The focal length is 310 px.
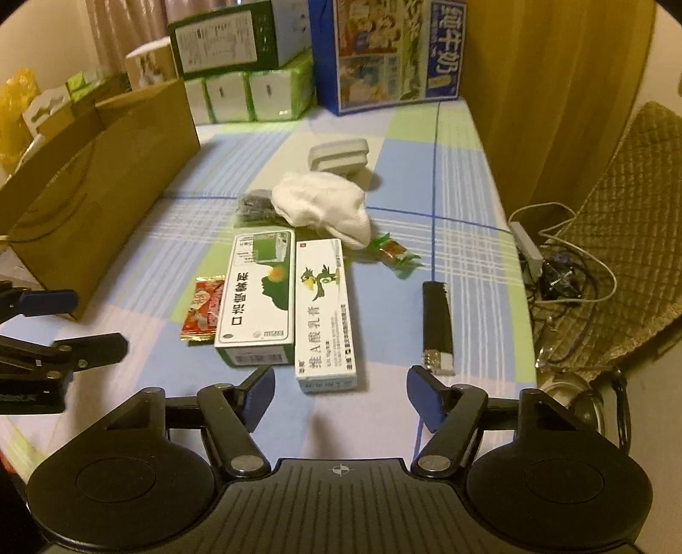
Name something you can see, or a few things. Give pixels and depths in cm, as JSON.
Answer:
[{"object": "wrapped candy", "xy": [394, 252], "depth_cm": 28.0}, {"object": "open cardboard box", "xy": [107, 200], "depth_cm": 27.8}, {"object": "green-and-white box", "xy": [258, 296], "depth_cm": 23.4}, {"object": "white cream box", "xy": [325, 313], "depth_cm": 22.7}, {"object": "black lighter", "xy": [437, 326], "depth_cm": 23.8}, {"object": "grey case", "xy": [339, 156], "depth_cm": 31.7}]

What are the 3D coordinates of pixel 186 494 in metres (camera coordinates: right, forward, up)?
(-0.027, 0.044, -0.036)

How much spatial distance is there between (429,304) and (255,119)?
45.2cm

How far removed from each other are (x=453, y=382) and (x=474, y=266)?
4.84 inches

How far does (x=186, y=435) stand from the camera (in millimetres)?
180

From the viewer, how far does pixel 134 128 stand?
28.9 cm

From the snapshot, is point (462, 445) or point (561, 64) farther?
point (561, 64)

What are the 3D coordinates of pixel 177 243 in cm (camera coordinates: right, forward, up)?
(-18.0, 32.0, 5.8)

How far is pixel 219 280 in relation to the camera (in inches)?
10.97

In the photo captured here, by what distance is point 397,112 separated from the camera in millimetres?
496

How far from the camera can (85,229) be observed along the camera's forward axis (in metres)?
0.253

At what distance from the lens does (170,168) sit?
38.5cm

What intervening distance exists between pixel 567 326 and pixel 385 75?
0.658m

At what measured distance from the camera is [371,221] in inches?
12.80

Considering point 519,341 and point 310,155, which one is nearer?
point 519,341

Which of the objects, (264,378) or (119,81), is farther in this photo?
(119,81)

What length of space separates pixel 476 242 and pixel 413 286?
0.311 ft

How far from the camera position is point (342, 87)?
1.452 ft
